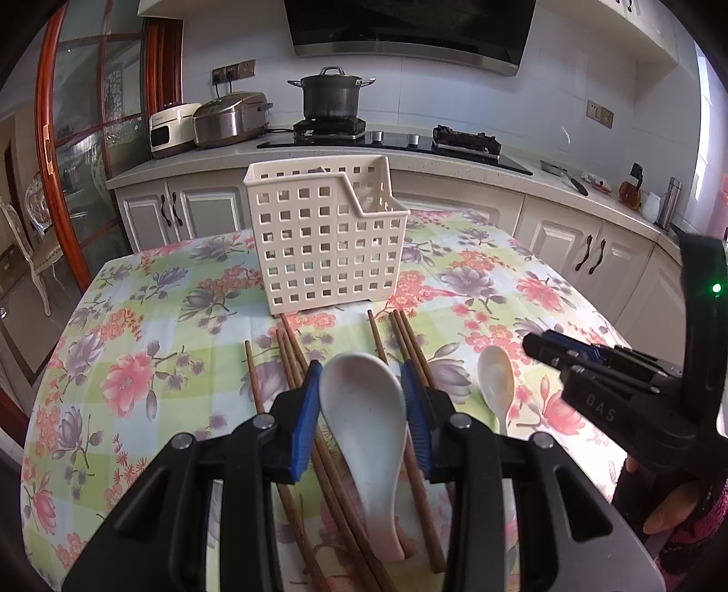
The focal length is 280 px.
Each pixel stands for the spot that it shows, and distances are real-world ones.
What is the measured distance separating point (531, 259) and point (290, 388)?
0.439 metres

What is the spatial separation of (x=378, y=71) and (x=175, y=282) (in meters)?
1.131

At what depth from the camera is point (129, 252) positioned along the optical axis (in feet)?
3.514

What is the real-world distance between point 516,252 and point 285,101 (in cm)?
117.9

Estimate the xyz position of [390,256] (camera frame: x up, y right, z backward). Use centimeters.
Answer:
(4.4, 2.8, -28.4)

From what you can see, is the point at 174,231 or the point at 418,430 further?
the point at 174,231

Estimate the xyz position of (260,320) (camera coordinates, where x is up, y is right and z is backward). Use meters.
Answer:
(-0.022, -0.108, -0.285)

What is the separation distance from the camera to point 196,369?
0.750 ft

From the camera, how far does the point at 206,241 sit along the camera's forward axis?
424 mm

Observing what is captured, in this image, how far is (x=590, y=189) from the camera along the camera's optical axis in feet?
2.313

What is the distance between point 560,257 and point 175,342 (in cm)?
93.6

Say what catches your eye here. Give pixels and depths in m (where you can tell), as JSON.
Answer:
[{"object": "white ceramic spoon", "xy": [369, 428], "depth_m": 0.105}, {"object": "white perforated utensil basket", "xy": [326, 245], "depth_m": 0.253}, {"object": "kitchen counter", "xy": [454, 164], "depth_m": 0.587}, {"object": "wood-framed glass door", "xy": [59, 159]}]

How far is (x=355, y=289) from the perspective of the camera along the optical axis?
0.977 ft

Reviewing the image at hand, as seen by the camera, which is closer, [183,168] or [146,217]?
[183,168]

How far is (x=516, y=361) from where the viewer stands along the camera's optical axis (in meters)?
0.254

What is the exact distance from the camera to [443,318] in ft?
0.986

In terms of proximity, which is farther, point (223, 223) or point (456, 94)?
point (456, 94)

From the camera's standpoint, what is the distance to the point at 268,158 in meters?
0.646
